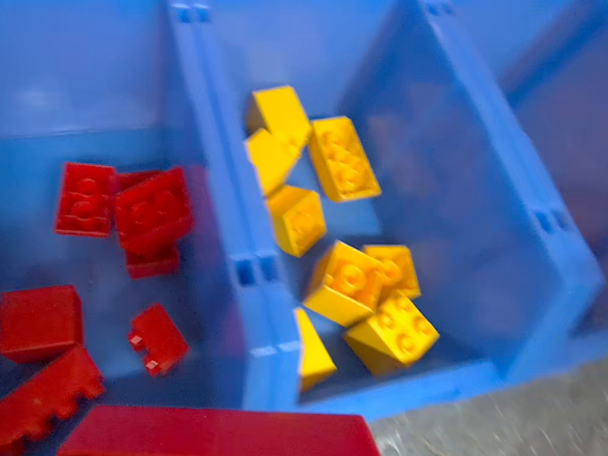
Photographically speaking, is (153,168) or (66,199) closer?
(66,199)

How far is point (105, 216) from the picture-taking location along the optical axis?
238 mm

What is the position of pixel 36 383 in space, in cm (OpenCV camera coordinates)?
(-13.6, 7.5, 18.0)

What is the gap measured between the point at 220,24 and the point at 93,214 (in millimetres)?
135

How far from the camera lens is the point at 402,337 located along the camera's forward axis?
9.91 inches

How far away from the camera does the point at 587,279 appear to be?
0.717 ft

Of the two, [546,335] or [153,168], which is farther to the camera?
[153,168]

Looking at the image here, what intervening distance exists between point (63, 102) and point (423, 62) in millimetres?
231

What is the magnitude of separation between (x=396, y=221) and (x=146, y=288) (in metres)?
0.183

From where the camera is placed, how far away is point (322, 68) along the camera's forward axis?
0.315 metres

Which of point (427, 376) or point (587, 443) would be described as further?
point (587, 443)

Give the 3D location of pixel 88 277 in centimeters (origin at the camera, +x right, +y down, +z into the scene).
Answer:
(-13.9, 3.0, 23.8)

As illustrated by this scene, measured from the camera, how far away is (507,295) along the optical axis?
9.40 inches

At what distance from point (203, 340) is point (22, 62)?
18.9 centimetres

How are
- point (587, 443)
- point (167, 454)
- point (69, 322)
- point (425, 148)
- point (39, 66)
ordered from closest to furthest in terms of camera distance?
point (167, 454)
point (69, 322)
point (39, 66)
point (425, 148)
point (587, 443)

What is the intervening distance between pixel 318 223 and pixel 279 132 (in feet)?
0.221

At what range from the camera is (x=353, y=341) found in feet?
0.896

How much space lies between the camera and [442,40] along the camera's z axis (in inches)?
10.39

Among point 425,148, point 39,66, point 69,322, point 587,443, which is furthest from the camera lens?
point 587,443

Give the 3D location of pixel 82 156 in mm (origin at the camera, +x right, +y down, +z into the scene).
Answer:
(-159, -49, 269)

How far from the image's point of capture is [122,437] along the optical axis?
0.252 feet

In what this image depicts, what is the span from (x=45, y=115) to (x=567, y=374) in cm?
41.1

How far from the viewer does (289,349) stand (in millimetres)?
154
